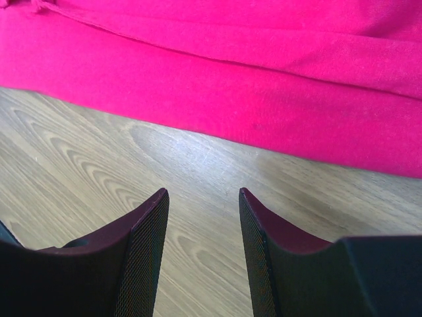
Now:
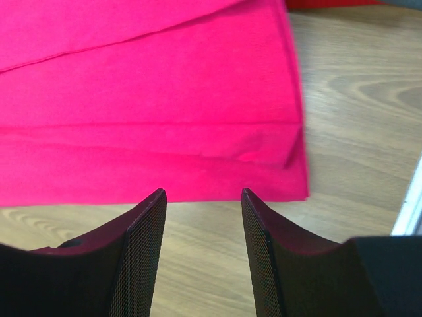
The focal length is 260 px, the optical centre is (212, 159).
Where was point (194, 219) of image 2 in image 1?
hidden
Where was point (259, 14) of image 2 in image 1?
out of view
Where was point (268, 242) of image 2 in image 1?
on the gripper
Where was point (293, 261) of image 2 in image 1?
on the gripper
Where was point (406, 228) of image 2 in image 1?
out of view
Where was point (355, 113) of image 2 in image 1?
out of view
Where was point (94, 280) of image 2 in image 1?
on the gripper
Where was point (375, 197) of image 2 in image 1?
out of view
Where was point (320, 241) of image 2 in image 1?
on the gripper
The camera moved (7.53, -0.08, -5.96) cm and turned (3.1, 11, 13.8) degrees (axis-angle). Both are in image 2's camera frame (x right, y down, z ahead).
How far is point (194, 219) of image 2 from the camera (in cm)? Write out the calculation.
In image 1: hidden, so can't triangulate
Estimated depth ≈ 25.4 cm
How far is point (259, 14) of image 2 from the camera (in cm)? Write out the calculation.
In image 1: out of view, so can't triangulate
Estimated depth ≈ 20.3 cm
